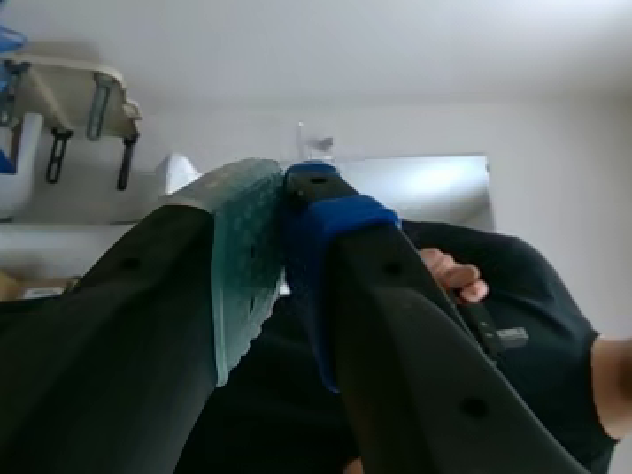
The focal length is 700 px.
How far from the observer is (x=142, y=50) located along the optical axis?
2141mm

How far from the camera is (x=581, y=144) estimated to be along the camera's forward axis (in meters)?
2.592

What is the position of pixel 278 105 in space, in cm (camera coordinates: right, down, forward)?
(-13.9, -49.9, 259.3)

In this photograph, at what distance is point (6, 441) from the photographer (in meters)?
0.064

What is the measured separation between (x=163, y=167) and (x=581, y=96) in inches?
62.57

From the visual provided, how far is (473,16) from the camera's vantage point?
77.51 inches

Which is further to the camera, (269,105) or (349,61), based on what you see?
(269,105)

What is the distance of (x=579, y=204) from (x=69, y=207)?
189.7cm

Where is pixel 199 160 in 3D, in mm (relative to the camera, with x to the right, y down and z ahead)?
(-436, -292, 2608)

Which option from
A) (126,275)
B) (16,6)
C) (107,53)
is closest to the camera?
(126,275)

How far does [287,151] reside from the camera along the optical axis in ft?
8.563

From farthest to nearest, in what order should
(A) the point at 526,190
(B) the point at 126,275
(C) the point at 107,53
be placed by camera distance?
(A) the point at 526,190 → (C) the point at 107,53 → (B) the point at 126,275

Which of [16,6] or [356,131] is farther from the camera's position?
[356,131]

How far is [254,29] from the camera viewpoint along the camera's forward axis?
2.028m

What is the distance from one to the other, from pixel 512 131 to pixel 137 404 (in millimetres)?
2663

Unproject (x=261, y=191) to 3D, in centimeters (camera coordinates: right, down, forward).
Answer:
(-0.9, -0.7, 11.3)

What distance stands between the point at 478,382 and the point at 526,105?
8.885ft

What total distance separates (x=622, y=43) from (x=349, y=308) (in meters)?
2.357

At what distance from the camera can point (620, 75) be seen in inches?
93.77

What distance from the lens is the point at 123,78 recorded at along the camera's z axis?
232.1 cm

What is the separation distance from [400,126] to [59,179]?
128.8cm

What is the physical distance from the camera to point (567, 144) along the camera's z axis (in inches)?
102.05

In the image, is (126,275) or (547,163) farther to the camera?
(547,163)
